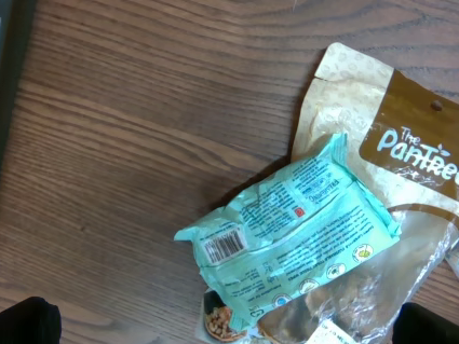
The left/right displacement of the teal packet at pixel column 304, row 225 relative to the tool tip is five centimetres right.
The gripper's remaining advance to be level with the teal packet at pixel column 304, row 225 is eleven centimetres.
